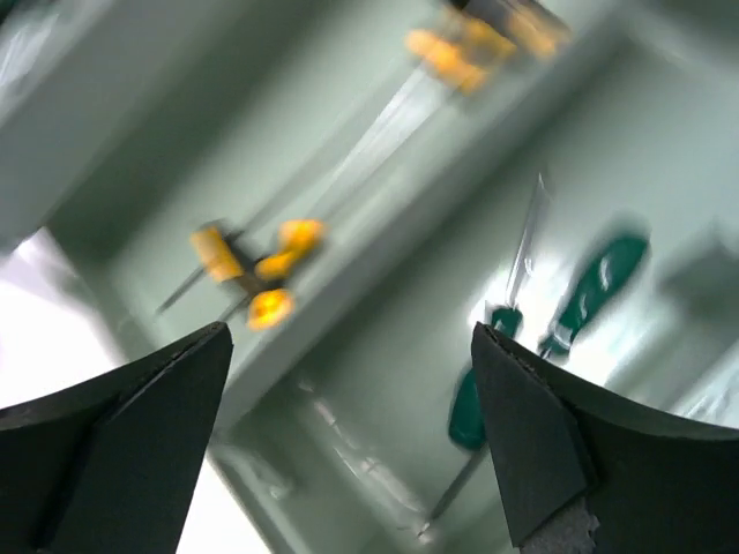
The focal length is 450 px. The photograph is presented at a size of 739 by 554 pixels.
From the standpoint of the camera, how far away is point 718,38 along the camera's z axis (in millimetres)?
287

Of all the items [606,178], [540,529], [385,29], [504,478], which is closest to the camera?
[540,529]

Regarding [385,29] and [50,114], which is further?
[385,29]

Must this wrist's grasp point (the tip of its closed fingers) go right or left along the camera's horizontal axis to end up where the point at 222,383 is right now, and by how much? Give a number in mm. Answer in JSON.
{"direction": "left", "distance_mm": 41}

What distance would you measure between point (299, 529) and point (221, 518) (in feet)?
0.466

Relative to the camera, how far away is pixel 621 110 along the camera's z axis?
1.021ft

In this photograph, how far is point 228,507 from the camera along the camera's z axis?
0.357 metres

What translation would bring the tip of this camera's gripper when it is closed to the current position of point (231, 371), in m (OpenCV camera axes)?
(-0.058, 0.024, 0.061)

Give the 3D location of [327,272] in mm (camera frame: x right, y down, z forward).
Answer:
(-20, -5, 215)

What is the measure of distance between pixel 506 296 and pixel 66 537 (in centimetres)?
28.6

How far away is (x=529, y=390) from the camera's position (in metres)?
0.099

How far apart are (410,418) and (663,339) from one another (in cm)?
17.4

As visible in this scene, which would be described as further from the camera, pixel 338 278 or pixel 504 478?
pixel 338 278

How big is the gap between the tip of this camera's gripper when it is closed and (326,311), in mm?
77

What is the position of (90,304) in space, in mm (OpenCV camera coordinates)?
(-150, 11, 241)

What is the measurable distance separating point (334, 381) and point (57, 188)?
21.6cm

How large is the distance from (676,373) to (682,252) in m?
0.076

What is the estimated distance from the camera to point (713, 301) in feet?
0.914

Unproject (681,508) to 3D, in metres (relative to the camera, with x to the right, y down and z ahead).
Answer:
(0.039, 0.028, 0.056)

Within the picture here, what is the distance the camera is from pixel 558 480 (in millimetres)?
84

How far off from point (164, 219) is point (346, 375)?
0.169 meters

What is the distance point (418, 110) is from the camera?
220 millimetres

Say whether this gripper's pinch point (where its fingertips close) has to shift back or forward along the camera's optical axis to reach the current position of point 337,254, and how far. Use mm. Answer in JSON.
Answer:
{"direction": "forward", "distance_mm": 67}

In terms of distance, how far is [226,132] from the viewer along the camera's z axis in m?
0.257

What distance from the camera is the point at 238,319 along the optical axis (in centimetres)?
22.9

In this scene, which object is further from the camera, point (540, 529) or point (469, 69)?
point (469, 69)

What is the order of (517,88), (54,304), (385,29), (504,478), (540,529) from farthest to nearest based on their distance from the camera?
(54,304)
(385,29)
(517,88)
(504,478)
(540,529)
